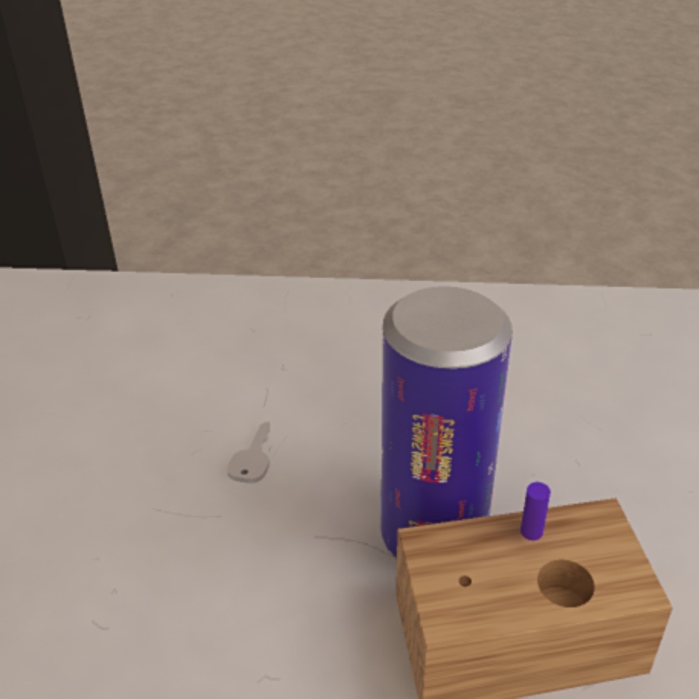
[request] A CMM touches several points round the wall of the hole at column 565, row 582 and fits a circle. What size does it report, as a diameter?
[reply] 2.3 centimeters
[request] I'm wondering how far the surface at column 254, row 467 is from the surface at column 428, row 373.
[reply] 16.3 centimeters
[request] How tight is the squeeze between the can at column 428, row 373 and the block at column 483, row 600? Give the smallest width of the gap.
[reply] 0.6 centimeters
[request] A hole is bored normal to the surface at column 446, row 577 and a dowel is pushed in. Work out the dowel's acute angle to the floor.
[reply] 90 deg
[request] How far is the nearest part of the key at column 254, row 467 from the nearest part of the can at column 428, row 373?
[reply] 7.0 centimeters
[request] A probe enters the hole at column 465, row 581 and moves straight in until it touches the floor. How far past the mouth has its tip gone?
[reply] 0.6 centimeters
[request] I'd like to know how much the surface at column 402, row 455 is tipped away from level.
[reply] 90 deg
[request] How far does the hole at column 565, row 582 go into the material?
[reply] 1.9 centimeters
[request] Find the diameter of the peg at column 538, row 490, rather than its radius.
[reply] 1.0 centimeters
